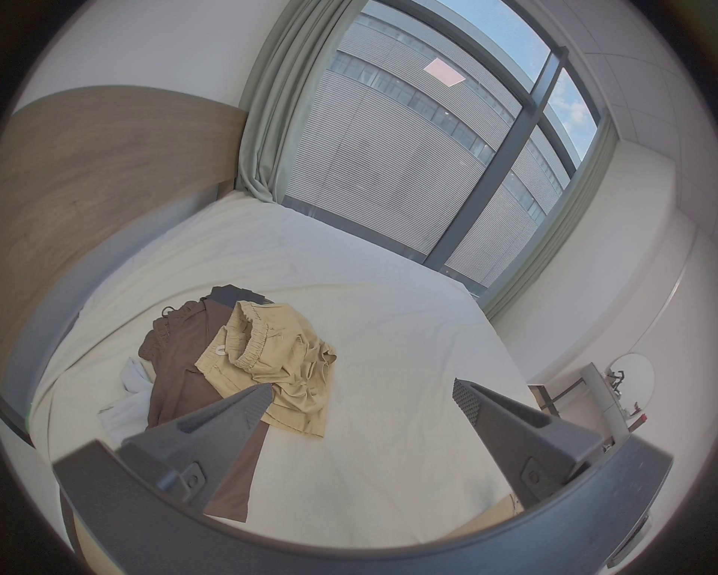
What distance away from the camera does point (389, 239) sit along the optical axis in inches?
59.74

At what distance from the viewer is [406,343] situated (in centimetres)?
68.7

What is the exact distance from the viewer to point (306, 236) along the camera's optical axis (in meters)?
0.954

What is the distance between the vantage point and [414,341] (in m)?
0.717

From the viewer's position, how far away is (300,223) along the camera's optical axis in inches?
41.11

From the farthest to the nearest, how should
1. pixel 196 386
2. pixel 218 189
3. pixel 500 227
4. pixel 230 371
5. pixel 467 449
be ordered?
pixel 500 227 → pixel 218 189 → pixel 467 449 → pixel 230 371 → pixel 196 386

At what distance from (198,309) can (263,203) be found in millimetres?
885

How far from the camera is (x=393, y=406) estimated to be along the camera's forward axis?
1.540ft

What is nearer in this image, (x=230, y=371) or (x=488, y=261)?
(x=230, y=371)

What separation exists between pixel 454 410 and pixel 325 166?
4.686 feet

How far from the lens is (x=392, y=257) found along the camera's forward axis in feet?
4.324

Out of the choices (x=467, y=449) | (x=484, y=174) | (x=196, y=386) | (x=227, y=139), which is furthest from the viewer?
(x=484, y=174)

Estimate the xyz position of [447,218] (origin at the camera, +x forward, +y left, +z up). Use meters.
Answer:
(1.445, -0.725, 0.561)

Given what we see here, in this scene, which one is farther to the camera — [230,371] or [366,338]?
[366,338]

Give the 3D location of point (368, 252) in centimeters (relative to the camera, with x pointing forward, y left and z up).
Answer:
(116.2, -5.8, 21.1)

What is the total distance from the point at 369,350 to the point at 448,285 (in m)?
1.103

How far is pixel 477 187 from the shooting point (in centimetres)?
126.2

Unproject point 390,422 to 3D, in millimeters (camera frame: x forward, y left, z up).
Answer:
(430, -80, -340)

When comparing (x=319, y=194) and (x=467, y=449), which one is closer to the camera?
(x=467, y=449)

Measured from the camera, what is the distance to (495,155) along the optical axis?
1.121 meters

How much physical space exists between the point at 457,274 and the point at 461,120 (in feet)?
4.077

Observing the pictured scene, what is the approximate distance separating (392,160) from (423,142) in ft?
0.831

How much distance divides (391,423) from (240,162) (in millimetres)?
1299
